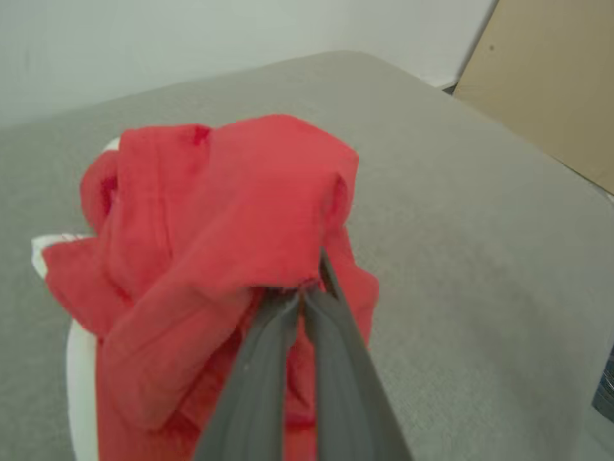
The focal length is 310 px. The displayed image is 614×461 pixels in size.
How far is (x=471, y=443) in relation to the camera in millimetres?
178

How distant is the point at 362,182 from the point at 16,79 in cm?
45.2

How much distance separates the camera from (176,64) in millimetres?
500

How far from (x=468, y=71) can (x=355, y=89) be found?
38.79 inches

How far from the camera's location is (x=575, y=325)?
0.262 meters

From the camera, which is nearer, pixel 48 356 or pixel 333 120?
pixel 48 356

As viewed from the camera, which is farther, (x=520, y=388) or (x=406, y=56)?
(x=406, y=56)

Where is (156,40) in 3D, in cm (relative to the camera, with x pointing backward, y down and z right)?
(-45.9, -28.7, -22.6)

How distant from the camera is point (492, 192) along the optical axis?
13.71 inches

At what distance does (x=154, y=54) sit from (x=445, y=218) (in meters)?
0.480

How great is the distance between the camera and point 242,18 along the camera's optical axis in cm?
52.9

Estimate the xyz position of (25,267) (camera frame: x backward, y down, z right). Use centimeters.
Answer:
(-17.2, 2.2, -16.8)

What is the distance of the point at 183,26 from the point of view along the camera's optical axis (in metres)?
0.474

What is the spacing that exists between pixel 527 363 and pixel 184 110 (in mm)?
383

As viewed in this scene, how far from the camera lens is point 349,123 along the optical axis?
0.373 metres

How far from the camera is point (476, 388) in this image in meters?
0.200

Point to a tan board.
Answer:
(604, 102)

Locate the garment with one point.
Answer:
(220, 212)
